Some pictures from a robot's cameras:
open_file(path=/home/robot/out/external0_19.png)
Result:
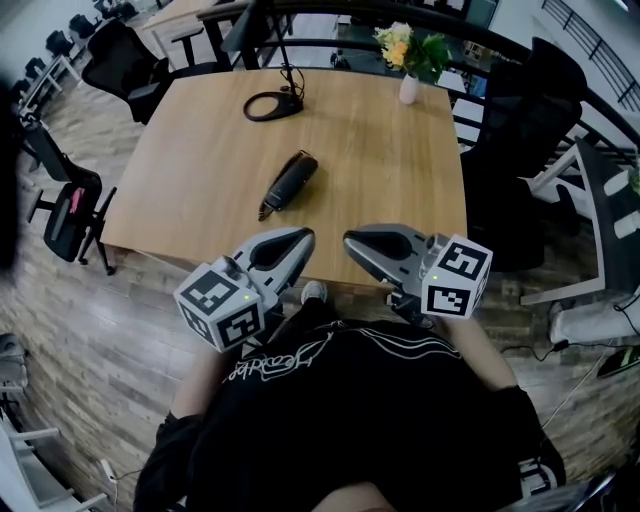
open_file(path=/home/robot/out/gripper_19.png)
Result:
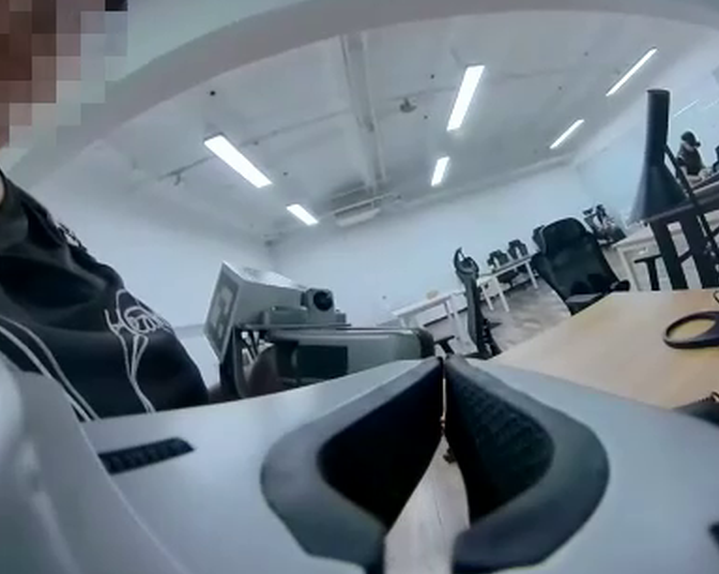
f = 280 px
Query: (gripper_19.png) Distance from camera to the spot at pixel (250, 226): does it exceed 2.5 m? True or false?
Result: true
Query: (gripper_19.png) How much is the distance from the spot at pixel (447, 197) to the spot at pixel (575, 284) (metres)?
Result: about 4.17 m
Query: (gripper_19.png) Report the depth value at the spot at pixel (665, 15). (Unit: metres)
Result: about 0.56 m
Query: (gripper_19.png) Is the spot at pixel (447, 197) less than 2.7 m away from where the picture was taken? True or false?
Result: false
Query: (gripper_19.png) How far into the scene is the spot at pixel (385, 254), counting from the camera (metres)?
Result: about 5.45 m
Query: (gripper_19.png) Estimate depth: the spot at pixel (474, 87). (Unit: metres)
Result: about 2.32 m
